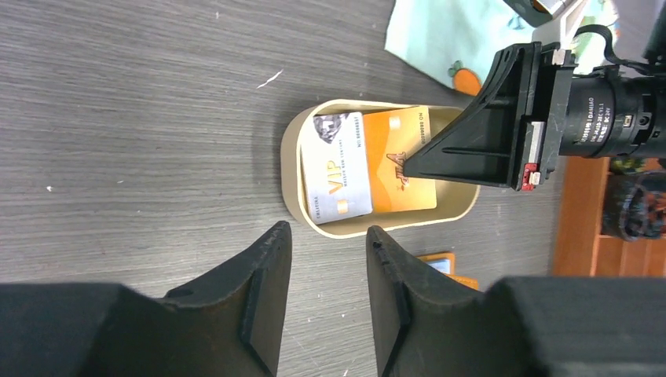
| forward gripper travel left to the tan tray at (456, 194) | 0.124 m. |
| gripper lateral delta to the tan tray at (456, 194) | Right: 0.121 m. |
